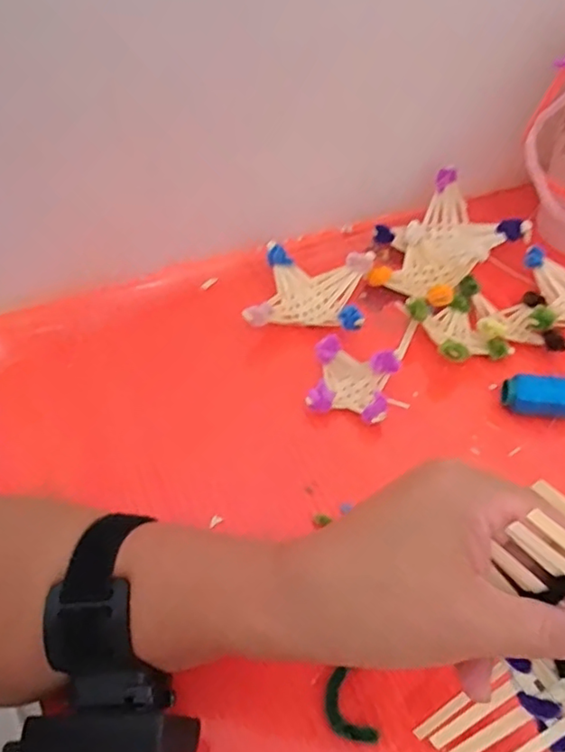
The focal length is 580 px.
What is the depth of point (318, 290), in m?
0.428
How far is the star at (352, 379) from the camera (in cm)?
39.3
